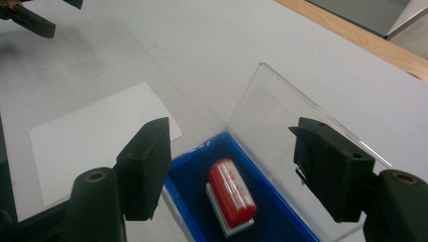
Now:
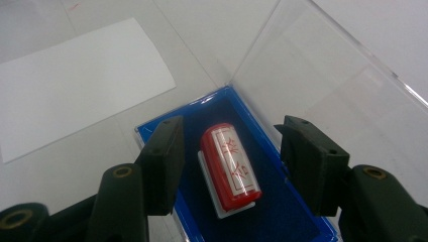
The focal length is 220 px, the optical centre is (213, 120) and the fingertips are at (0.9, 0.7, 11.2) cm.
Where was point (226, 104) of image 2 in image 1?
[225, 146]
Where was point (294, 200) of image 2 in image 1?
[284, 218]
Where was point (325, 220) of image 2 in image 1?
[313, 235]
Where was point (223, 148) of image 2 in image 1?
[226, 176]
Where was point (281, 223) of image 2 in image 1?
[276, 237]
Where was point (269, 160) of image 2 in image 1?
[262, 189]
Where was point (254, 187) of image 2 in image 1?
[251, 202]
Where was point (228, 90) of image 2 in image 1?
[225, 135]
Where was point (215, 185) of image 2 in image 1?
[221, 206]
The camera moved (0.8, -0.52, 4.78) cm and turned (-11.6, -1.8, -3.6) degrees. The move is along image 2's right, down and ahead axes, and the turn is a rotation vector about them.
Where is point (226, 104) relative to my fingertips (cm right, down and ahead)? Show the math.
In image 1: (225, 146)
Lens distortion: small
With the camera's turn undone = (225, 146) rotated by (11.6, 1.8, 3.6) degrees = (232, 102)
Shift in x = 232 - 226 = 6 px, too small to triangulate
Depth: about 17.8 cm
Right of the camera = (x - centre x) * depth / focal length = (226 - 213) * 17.8 / 220 = 1.1 cm
Down from the camera = (y - centre y) * depth / focal length = (104 - 120) * 17.8 / 220 = -1.3 cm
From the fingertips = (right, down, depth) - fingertips = (1.1, -1.3, 17.8) - (0.9, 0.7, 11.2) = (0.2, -2.0, 6.6) cm
Between the fingers? no
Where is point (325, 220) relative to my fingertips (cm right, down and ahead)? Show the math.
In image 1: (313, 235)
Lens distortion: small
With the camera's turn undone = (313, 235) rotated by (11.6, 1.8, 3.6) degrees = (307, 190)
Shift in y = 190 - 220 = -30 px
Pixels from centre = 190 - 120 = 70 px
Depth = (focal length * move down - pixels from centre * move ahead) / shift = (220 * (-0.52) - 70 * 4.78) / (-30) = (-114.4 - 334.6) / (-30) = -449 / (-30) = 15.0 cm
Right of the camera = (x - centre x) * depth / focal length = (325 - 213) * 15.0 / 220 = 7.6 cm
Down from the camera = (y - centre y) * depth / focal length = (220 - 120) * 15.0 / 220 = 6.8 cm
From the fingertips = (right, down, depth) - fingertips = (7.6, 6.8, 15.0) - (0.9, 0.7, 11.2) = (6.7, 6.1, 3.8) cm
Between the fingers? no
